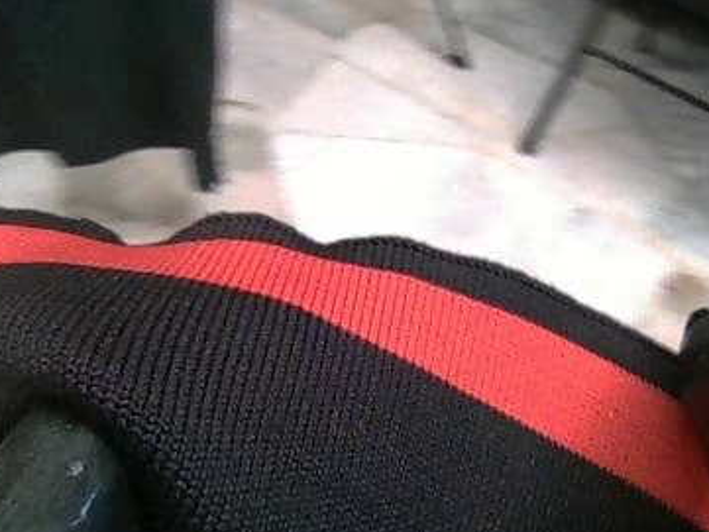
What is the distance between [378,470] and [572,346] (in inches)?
1.24

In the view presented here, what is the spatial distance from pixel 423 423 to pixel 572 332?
25 millimetres

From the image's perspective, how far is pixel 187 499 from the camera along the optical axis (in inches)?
2.74

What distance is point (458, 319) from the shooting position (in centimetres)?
9.2

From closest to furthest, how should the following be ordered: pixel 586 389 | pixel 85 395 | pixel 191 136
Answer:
pixel 85 395, pixel 586 389, pixel 191 136

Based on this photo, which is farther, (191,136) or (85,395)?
(191,136)

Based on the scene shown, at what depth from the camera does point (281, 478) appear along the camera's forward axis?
0.241ft

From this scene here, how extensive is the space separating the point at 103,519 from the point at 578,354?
57 millimetres

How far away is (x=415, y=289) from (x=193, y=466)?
3.4cm

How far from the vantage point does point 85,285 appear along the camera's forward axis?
0.082 m

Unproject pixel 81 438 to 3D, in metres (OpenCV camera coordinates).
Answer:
(-0.023, 0.015, 0.070)

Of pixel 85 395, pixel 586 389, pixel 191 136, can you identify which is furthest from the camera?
pixel 191 136

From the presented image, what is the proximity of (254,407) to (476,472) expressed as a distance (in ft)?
0.082

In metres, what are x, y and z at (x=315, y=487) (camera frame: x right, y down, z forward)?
(-0.004, 0.020, 0.075)

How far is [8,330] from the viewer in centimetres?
7.9

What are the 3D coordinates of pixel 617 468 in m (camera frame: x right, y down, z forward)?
(0.030, 0.023, 0.090)

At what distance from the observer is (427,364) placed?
87 mm

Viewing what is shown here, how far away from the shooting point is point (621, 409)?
0.310 ft

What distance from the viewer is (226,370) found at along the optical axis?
75 millimetres

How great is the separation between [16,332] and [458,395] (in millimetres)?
45

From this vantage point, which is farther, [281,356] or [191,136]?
[191,136]

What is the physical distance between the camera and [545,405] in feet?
0.299

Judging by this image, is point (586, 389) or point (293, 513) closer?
point (293, 513)
